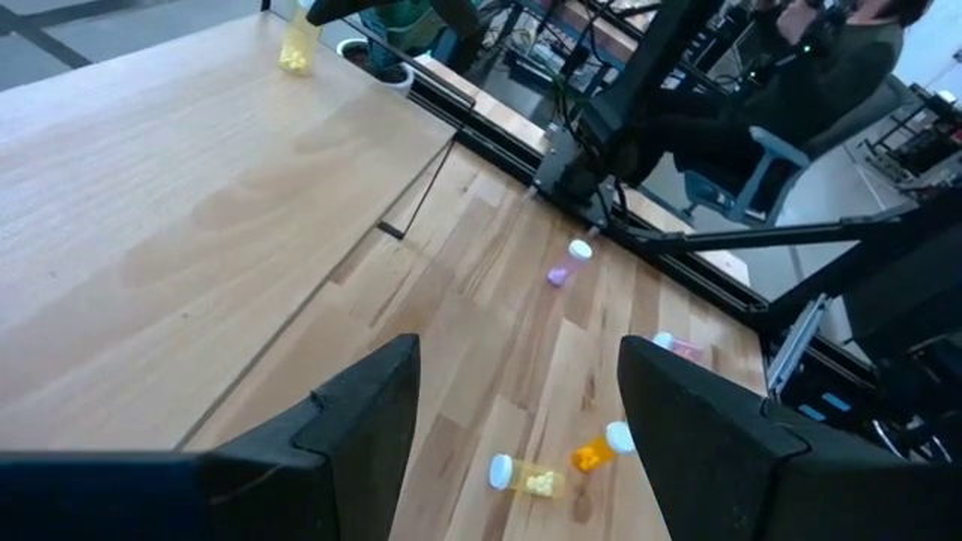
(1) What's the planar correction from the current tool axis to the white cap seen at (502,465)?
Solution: The sideways and vertical offset from the gripper's axis to the white cap seen at (502,465) is 5 millimeters to the right and 233 millimeters down.
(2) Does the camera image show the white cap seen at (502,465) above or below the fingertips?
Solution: The white cap seen at (502,465) appears below the fingertips in the camera image.
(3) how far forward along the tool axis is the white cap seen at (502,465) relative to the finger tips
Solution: The white cap seen at (502,465) is 231 millimeters ahead.
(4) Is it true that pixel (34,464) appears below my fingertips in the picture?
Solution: Yes.
